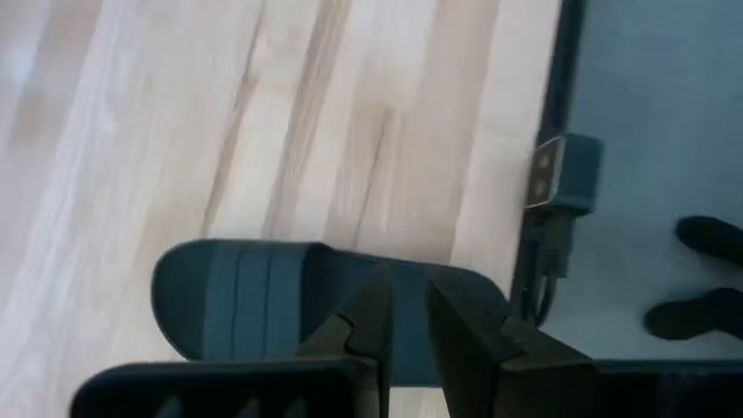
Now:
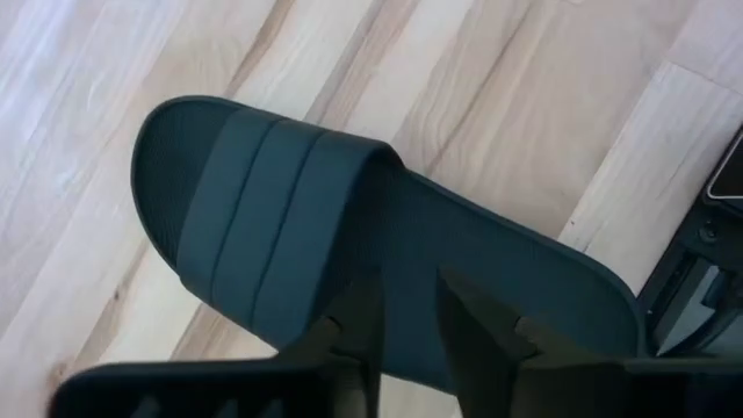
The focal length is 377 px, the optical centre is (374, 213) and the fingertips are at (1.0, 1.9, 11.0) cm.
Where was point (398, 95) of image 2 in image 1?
[319, 198]
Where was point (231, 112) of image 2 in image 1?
[213, 246]
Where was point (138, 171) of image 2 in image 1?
[158, 306]
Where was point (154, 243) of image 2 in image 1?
[183, 354]
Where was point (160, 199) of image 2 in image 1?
[180, 320]
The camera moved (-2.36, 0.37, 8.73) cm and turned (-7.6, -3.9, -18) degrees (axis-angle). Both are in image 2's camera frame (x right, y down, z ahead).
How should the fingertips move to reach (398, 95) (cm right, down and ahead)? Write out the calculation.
Same point in image 1: (319, 198)
Lens distortion: small
Without the rotation = (319, 198) rotated by (7.6, 3.9, 18) degrees = (359, 136)
Parallax in y = 136 - 95 = 41 px
Pixels from centre = 136 - 213 = -77 px
Depth = (focal length * move down - pixels from centre * move ahead) / parallax = (377 * 0.37 - (-77) * 8.73) / 41 = (139.49 - (-672.21)) / 41 = 811.7 / 41 = 19.8 cm
Right of the camera = (x - centre x) * depth / focal length = (398 - 374) * 19.8 / 377 = 1.3 cm
Down from the camera = (y - centre y) * depth / focal length = (95 - 213) * 19.8 / 377 = -6.2 cm
From the fingertips = (right, down, depth) - fingertips = (1.3, -6.2, 19.8) - (1.0, 1.9, 11.0) = (0.3, -8.1, 8.8) cm
Would the fingertips close on that exact spot? no
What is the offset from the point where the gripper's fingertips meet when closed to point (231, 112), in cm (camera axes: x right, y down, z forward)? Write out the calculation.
Same point in image 1: (213, 246)
Lens distortion: small
Without the rotation = (213, 246) rotated by (7.6, 3.9, 18) degrees = (247, 150)
Parallax in y = 150 - 112 = 38 px
Pixels from centre = 150 - 213 = -63 px
Depth = (focal length * move down - pixels from centre * move ahead) / parallax = (377 * 0.37 - (-63) * 8.73) / 38 = (139.49 - (-549.99)) / 38 = 689.48 / 38 = 18.1 cm
Right of the camera = (x - centre x) * depth / focal length = (231 - 374) * 18.1 / 377 = -6.9 cm
Down from the camera = (y - centre y) * depth / focal length = (112 - 213) * 18.1 / 377 = -4.8 cm
From the fingertips = (right, down, depth) - fingertips = (-6.9, -4.8, 18.1) - (1.0, 1.9, 11.0) = (-7.9, -6.7, 7.1) cm
Would the fingertips close on that exact spot? no
